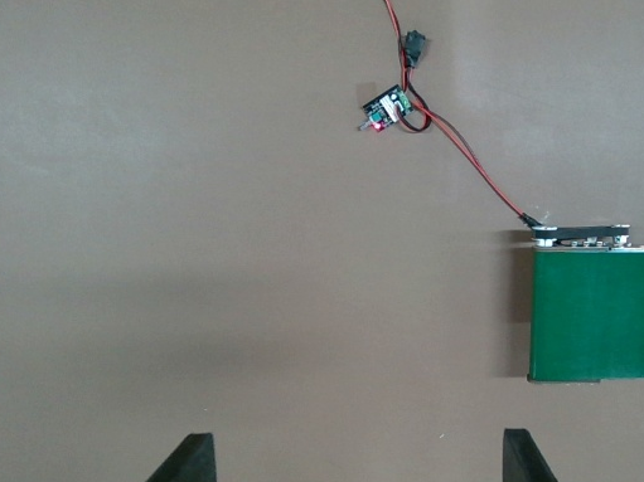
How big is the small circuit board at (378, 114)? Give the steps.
Actual span ≈ 6.3 cm
Edge pixels: (360, 126), (406, 97)
Span in pixels = √((406 - 360)² + (126 - 97)²) = 54 px
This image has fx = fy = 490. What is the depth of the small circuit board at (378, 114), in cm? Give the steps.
Depth = focal length · actual span / span in pixels = 490 · 6.3 / 54 = 57.2 cm
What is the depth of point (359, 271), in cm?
60.2
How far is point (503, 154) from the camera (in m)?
0.587
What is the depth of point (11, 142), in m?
0.562
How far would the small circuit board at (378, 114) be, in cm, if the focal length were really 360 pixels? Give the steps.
Depth = focal length · actual span / span in pixels = 360 · 6.3 / 54 = 42.0 cm
